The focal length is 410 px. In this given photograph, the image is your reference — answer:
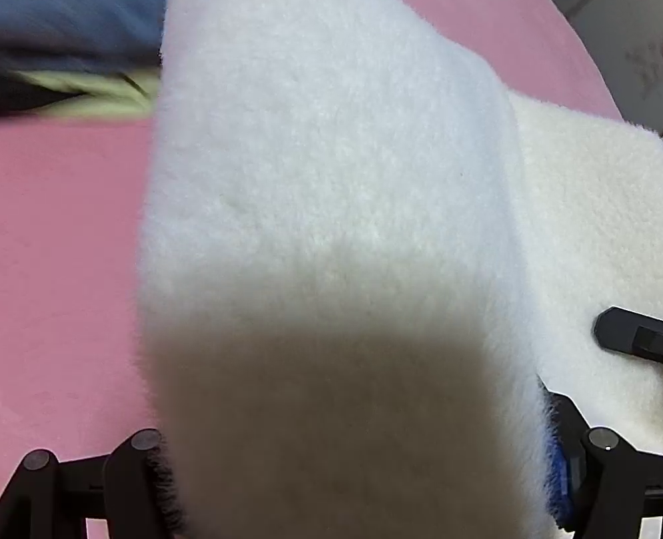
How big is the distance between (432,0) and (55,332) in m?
0.616

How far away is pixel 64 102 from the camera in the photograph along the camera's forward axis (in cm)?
26.1

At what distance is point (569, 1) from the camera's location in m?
1.294

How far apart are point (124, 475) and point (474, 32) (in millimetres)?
640

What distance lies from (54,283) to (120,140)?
0.381 feet

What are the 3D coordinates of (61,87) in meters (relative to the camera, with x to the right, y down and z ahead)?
(-0.227, -0.144, 0.260)

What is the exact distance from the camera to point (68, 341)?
0.696 ft

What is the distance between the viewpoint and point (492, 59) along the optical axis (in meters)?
0.495

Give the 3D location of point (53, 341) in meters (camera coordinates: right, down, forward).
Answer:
(-0.172, 0.046, 0.208)

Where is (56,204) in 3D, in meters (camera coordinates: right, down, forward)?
(-0.192, -0.042, 0.237)

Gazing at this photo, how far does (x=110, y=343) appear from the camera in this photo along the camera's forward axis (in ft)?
0.728

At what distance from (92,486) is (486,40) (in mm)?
653

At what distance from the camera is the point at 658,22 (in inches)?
36.03

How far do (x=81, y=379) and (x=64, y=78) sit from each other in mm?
238

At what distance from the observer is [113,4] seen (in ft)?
0.786

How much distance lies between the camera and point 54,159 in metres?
0.245

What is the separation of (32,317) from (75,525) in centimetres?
19.8

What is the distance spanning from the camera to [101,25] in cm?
24.6

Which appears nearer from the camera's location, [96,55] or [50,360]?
[50,360]
